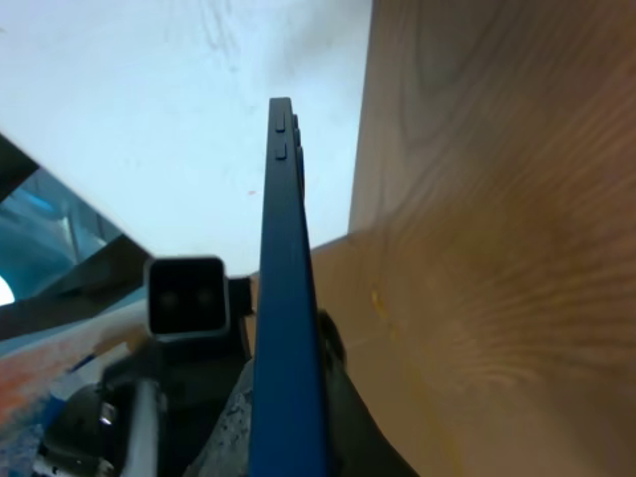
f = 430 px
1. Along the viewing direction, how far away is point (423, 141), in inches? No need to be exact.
Looks like 16 inches.
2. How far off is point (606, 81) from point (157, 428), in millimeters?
Straight line: 255 millimeters.
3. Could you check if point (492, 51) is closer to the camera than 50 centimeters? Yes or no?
yes
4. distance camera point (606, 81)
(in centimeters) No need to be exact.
Point (606, 81) sits about 21 centimeters away.
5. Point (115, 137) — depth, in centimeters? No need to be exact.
41 centimeters.
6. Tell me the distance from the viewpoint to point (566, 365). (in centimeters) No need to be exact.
Approximately 34 centimeters.
